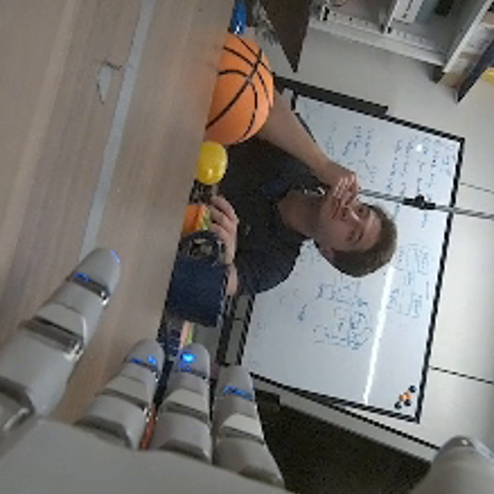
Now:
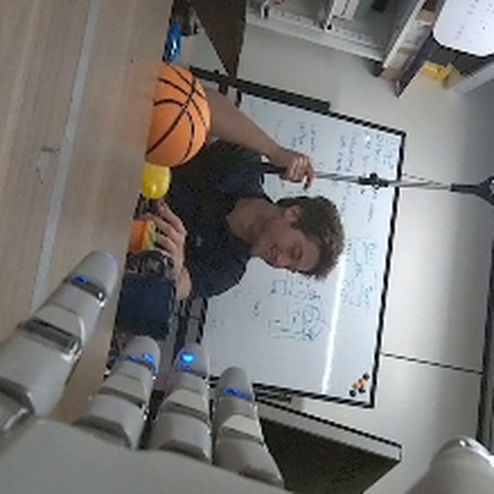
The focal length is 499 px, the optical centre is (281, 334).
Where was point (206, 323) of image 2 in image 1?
[250, 325]
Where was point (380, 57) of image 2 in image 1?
[440, 61]
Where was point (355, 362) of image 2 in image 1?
[402, 373]
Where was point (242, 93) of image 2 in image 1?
[298, 95]
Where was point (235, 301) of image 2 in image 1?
[279, 304]
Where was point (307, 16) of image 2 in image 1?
[367, 19]
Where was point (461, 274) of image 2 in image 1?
out of view
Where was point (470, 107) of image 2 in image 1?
out of view
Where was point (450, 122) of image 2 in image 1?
out of view
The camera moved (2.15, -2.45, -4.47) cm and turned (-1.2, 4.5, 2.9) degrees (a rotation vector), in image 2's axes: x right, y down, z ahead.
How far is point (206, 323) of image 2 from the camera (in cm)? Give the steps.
In image 1: (250, 325)
Lens distortion: small
Corrected for the turn = (250, 325) rotated by (1.2, -4.5, -2.9) degrees = (210, 317)
Shift in y = 317 − 323 = -6 px, too small to triangulate
Depth by eye ≈ 204.0 cm
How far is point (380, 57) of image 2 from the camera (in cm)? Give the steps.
In image 1: (440, 61)
Lens distortion: small, but non-square pixels can throw off triangulation
Depth by eye ≈ 241.1 cm
